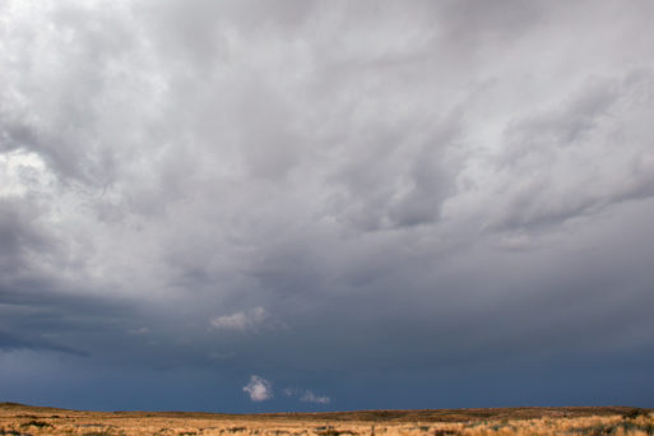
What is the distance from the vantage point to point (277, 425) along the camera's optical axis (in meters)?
55.2

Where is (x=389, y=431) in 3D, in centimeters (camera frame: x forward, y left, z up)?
(3230, -394, -1447)

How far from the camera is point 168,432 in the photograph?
35.4m

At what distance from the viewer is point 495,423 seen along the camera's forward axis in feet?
106

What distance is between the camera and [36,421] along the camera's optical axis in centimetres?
4874

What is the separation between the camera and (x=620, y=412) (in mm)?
66015

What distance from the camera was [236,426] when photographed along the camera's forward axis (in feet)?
168

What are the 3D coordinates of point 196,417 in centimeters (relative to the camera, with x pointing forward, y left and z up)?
(8018, 2349, -3518)

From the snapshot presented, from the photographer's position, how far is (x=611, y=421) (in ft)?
91.8

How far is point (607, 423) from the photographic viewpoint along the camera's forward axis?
1023 inches

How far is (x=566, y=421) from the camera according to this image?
31.5 meters

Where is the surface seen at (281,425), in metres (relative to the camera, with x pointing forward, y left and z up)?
(55.60, 5.96, -24.80)
